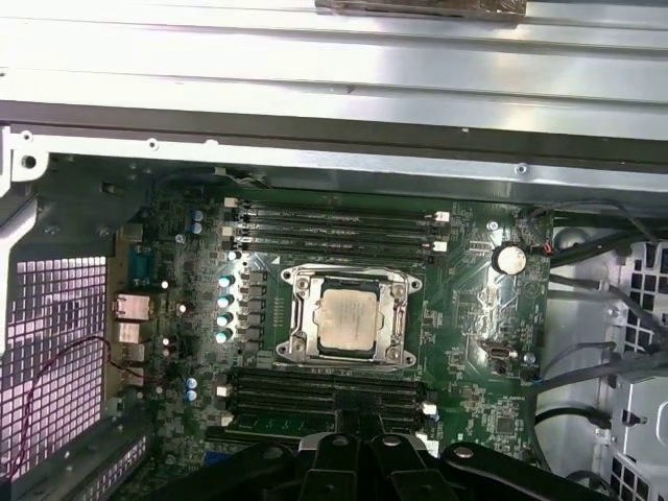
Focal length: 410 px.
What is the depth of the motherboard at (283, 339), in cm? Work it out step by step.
Actual span ≈ 30.4 cm
Endpoints: (119, 341), (541, 338)
Span in the image = √((541 − 119)² + (341 − 338)²) = 422 px
Depth = focal length × actual span ÷ span in the image = 410 × 30.4 ÷ 422 = 29.5 cm
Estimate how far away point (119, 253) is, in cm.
29.1
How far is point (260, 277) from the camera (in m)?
0.30
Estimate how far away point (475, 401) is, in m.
0.31
